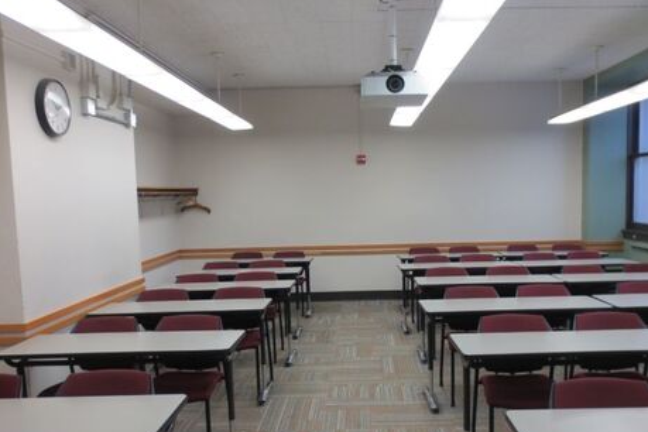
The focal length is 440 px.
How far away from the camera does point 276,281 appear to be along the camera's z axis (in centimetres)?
487

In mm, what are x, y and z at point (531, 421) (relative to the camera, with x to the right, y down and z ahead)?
(862, 851, 1759)

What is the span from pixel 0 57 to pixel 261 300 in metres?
2.69

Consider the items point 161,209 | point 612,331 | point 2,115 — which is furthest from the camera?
point 161,209

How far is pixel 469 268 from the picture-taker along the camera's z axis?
5.17m

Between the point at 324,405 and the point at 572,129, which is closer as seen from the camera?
the point at 324,405

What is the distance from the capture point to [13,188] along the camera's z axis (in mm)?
3378

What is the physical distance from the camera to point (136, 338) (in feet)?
10.1

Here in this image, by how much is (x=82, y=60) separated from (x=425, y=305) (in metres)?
3.84

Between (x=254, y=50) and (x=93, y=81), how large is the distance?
1643 millimetres

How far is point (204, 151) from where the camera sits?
713 cm

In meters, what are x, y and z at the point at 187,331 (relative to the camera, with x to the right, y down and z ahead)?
(-0.97, 0.82, 3.21)

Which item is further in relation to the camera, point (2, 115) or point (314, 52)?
point (314, 52)

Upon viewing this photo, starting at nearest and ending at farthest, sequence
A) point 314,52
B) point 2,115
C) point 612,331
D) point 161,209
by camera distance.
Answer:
1. point 612,331
2. point 2,115
3. point 314,52
4. point 161,209

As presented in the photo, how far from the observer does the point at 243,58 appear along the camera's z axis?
5258 mm

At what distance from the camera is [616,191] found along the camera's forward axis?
6.43m

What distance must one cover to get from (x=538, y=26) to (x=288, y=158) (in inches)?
159

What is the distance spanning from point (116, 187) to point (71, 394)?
2.81 metres

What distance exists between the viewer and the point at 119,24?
408 centimetres

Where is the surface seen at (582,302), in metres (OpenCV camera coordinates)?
(2.11, 0.71, 3.43)

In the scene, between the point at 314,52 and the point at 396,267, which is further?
the point at 396,267

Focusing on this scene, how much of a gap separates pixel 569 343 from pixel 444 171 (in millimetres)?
4560

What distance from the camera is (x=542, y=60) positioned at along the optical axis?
538cm
